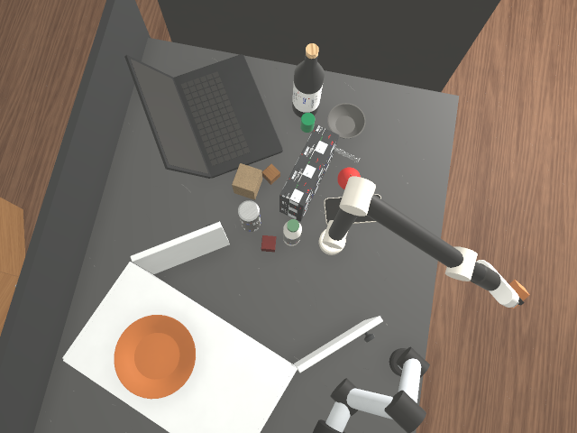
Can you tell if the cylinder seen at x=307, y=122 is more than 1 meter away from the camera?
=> Yes
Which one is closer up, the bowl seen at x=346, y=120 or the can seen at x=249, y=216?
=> The can
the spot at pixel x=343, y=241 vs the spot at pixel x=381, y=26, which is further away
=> The spot at pixel x=381, y=26
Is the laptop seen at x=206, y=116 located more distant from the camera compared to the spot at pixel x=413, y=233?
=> Yes
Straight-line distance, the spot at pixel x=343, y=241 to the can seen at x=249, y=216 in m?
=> 0.24 meters
